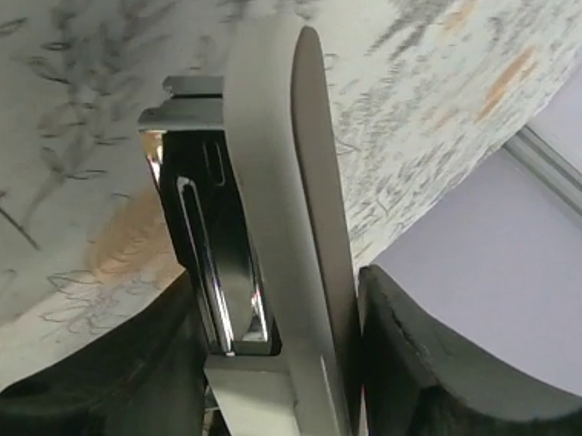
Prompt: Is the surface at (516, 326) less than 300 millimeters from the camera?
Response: No.

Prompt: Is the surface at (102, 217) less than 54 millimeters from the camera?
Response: No.

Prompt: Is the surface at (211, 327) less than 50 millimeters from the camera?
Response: No.

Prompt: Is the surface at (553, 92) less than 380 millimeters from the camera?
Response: No.

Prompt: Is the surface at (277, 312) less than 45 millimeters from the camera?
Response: No.

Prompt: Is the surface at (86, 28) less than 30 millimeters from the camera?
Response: No.

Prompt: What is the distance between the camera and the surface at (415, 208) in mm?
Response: 492 millimeters.

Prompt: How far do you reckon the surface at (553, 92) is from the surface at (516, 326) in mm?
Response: 240 millimeters.

